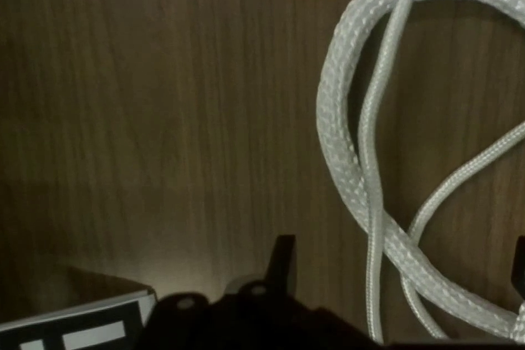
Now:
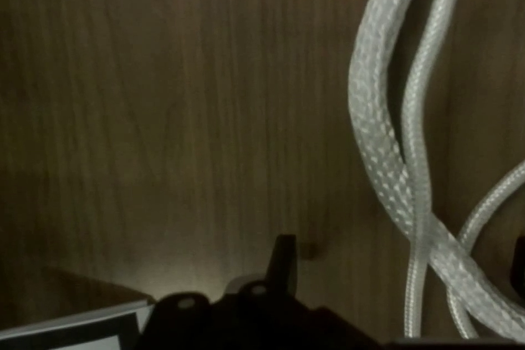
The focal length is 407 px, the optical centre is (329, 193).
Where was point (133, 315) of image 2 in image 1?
[135, 303]
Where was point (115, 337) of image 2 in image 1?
[120, 322]
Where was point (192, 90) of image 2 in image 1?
[185, 111]
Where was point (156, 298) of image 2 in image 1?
[156, 290]
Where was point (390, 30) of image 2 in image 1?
[348, 66]
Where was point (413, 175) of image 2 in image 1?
[368, 182]
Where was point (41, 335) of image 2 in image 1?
[56, 322]
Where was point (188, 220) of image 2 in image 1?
[182, 220]
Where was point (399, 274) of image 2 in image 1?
[361, 262]
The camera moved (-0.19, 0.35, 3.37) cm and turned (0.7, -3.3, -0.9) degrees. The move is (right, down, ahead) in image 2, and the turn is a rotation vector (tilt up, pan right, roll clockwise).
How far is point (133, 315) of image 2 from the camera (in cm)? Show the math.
In image 1: (135, 303)
Lens distortion: small
Corrected for the turn = (135, 303) rotated by (-0.7, 3.3, 0.9) degrees = (161, 303)
Shift in x = 161 - 133 = 28 px
Pixels from centre = 161 - 329 = -168 px
Depth = (focal length * move right - pixels from centre * move ahead) / shift = (407 * (-0.19) - (-168) * 3.37) / 28 = (-77.33 - (-566.16)) / 28 = 488.83 / 28 = 17.5 cm
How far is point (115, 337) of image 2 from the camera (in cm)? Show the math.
In image 1: (120, 322)
Lens distortion: small
Corrected for the turn = (120, 322) rotated by (-0.7, 3.3, 0.9) degrees = (146, 321)
Shift in x = 146 - 115 = 31 px
Pixels from centre = 146 - 329 = -183 px
Depth = (focal length * move right - pixels from centre * move ahead) / shift = (407 * (-0.19) - (-183) * 3.37) / 31 = (-77.33 - (-616.71)) / 31 = 539.38 / 31 = 17.4 cm
